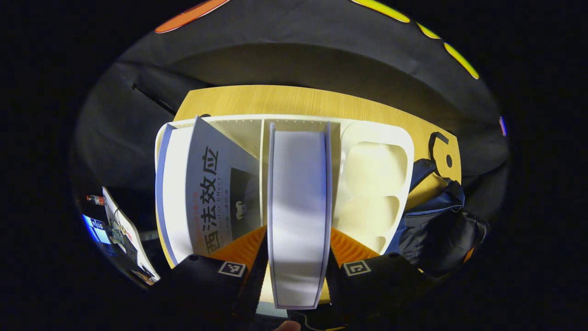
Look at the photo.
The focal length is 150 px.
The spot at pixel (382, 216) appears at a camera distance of 15 cm.
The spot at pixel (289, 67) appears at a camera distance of 26 cm.
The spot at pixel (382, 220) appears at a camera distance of 15 cm.
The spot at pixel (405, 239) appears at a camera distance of 25 cm.
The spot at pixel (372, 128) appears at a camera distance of 14 cm.
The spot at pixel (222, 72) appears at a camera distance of 28 cm.
